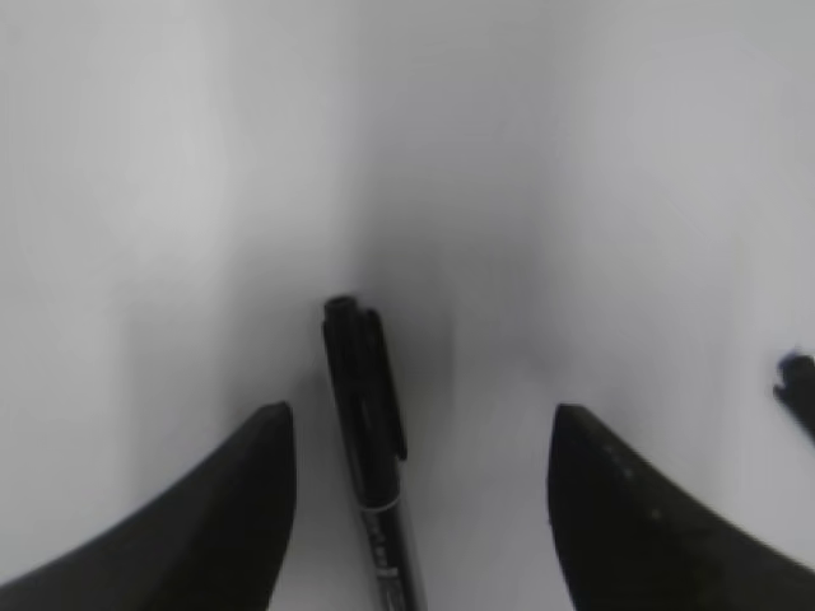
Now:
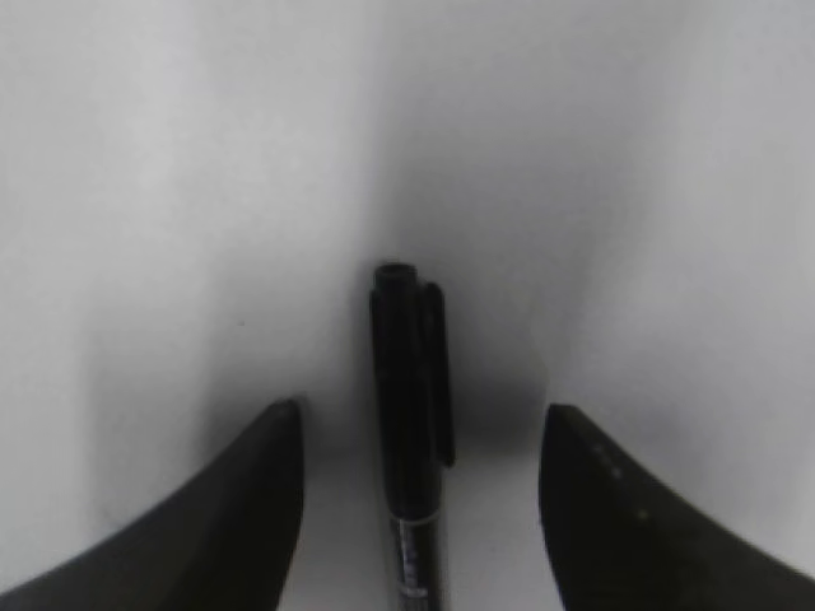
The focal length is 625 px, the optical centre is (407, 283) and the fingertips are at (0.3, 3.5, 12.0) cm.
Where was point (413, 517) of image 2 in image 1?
[374, 505]
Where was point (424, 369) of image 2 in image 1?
[371, 379]
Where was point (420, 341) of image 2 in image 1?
[366, 356]
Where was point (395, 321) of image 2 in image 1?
[343, 341]
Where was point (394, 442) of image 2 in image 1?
[353, 441]
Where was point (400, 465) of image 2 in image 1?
[360, 460]
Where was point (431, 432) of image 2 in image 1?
[382, 430]
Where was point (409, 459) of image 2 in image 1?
[367, 454]
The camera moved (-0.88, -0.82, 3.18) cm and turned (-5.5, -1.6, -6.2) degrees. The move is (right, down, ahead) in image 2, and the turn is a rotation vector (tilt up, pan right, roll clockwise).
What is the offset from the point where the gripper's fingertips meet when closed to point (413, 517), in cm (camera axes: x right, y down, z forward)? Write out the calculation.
Match in image 1: (374, 505)
Lens distortion: small
With the camera's turn undone = (374, 505) rotated by (5.5, 1.6, 6.2) degrees = (372, 436)
Shift in y = 436 - 517 = -81 px
Pixels from centre = 436 - 283 = 153 px
Depth = (focal length × move down - pixels from centre × move ahead) / shift = (625 × (-0.82) - 153 × 3.18) / (-81) = (-512.5 - 486.54) / (-81) = -999.04 / (-81) = 12.3 cm
Right of the camera = (x - centre x) × depth / focal length = (413 - 407) × 12.3 / 625 = 0.1 cm
Down from the camera = (y - centre y) × depth / focal length = (517 - 283) × 12.3 / 625 = 4.6 cm
From the fingertips = (right, down, depth) - fingertips = (0.1, 4.6, 12.3) - (0.3, 3.5, 12.0) = (-0.2, 1.1, 0.3) cm
Between the fingers? maybe
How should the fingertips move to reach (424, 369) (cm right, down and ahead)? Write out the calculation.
Match in image 1: (371, 379)
Lens distortion: small
With the camera's turn undone = (371, 379) rotated by (5.5, 1.6, 6.2) degrees = (382, 315)
Shift in y = 315 - 369 = -54 px
Pixels from centre = 315 - 283 = 32 px
Depth = (focal length × move down - pixels from centre × move ahead) / shift = (625 × (-0.82) - 32 × 3.18) / (-54) = (-512.5 - 101.76) / (-54) = -614.26 / (-54) = 11.4 cm
Right of the camera = (x - centre x) × depth / focal length = (424 - 407) × 11.4 / 625 = 0.3 cm
Down from the camera = (y - centre y) × depth / focal length = (369 - 283) × 11.4 / 625 = 1.6 cm
From the fingertips = (right, down, depth) - fingertips = (0.3, 1.6, 11.4) - (0.3, 3.5, 12.0) = (0.0, -1.9, -0.6) cm
Between the fingers? no
